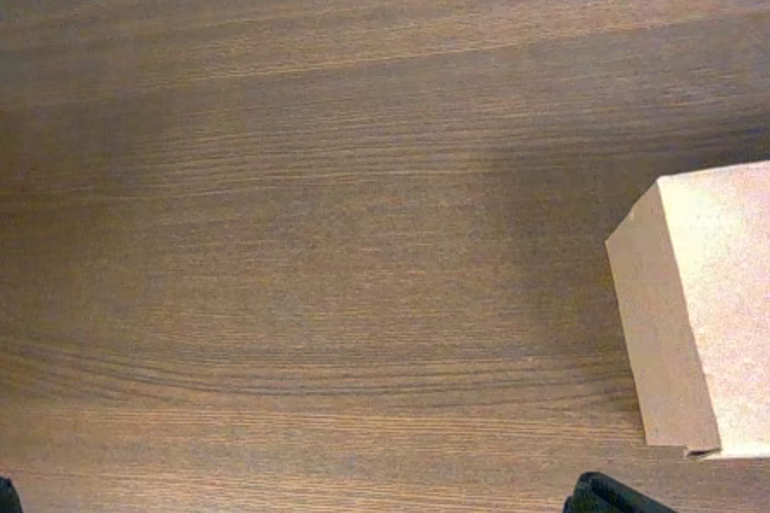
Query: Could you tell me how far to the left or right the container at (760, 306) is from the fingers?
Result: My estimate is 0.210 m to the right.
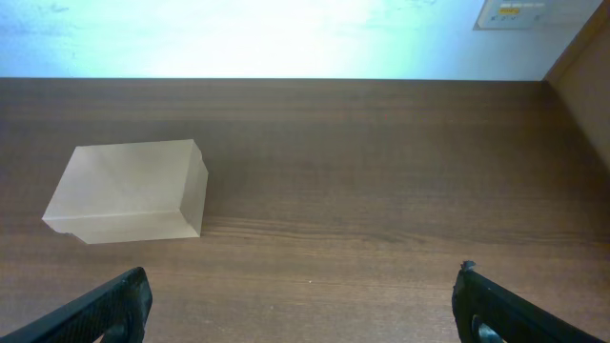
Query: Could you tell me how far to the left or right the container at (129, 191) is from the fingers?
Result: My estimate is 0.256 m to the left.
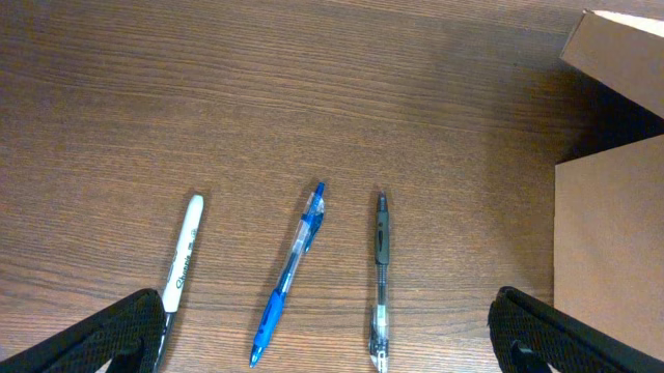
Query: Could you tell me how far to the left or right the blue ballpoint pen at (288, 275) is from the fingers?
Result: My estimate is 0.033 m to the left.
